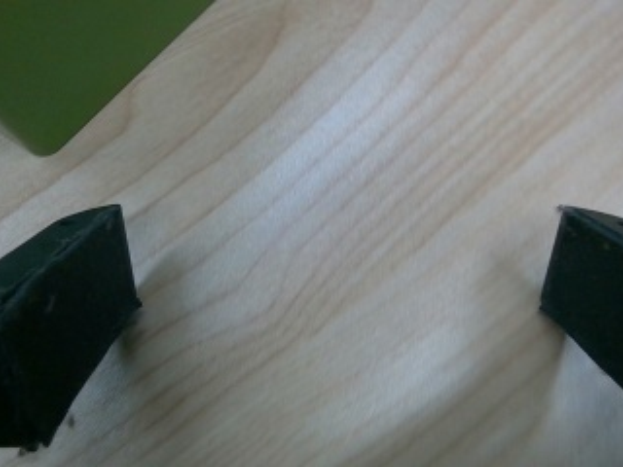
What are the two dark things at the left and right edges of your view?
Your gripper's fingers
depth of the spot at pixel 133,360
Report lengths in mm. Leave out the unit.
88
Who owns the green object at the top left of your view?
I can't tell who owns it from the photo.
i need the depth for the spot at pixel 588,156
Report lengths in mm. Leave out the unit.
109
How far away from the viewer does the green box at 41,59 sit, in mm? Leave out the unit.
93
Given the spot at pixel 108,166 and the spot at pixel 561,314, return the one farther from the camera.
spot at pixel 108,166
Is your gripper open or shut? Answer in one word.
Open
